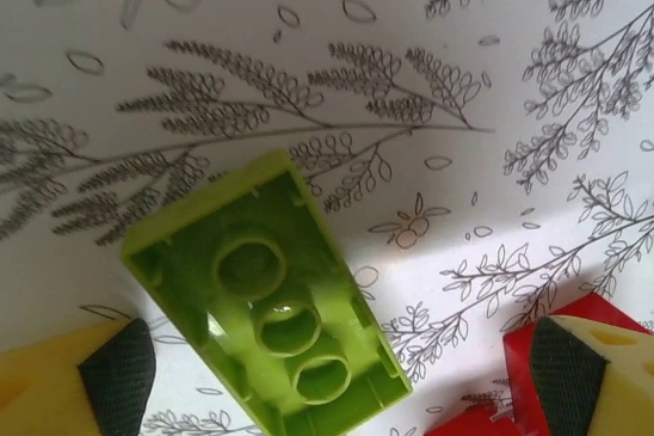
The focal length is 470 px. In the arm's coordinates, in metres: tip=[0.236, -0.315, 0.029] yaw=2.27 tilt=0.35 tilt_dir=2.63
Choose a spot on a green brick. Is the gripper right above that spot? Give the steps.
Green brick: at (241, 263)
Where the gripper would land: (331, 321)
Offset right in the image ≈ -0.018 m
Offset up in the image ≈ 0.018 m
Image right, in the arm's axes = (cos(yaw), sin(yaw)) = (cos(2.27), sin(2.27)) = (-0.644, 0.765)
Image up, in the arm's axes = (-sin(yaw), cos(yaw)) = (-0.765, -0.644)
Move = offset right × image right + offset up × image up = -0.018 × (-0.644, 0.765) + 0.018 × (-0.765, -0.644) = (-0.002, -0.025) m
Goal = tip + move = (0.236, -0.315) + (-0.002, -0.025) = (0.234, -0.340) m
Distance to move = √((-0.002)² + (-0.025)²) = 0.025 m
Lined up (within 0.02 m)? 0.025 ≥ 0.02, so no
